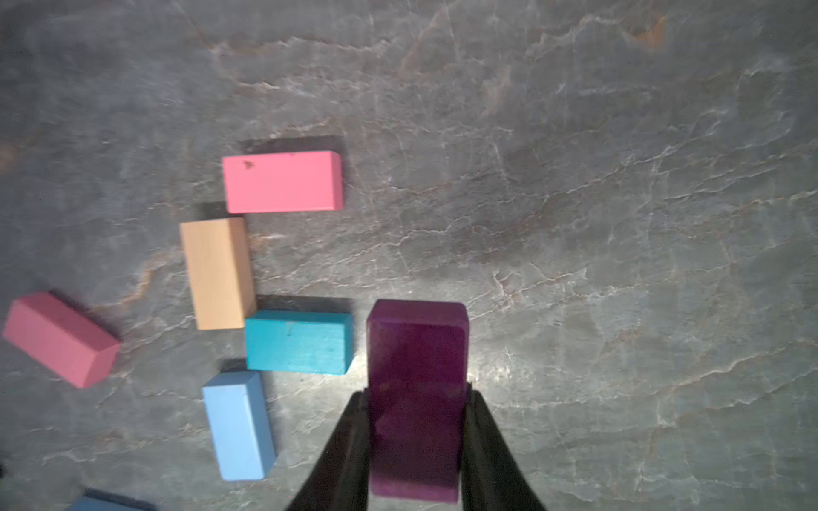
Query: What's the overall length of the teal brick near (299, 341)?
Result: 2.5 inches
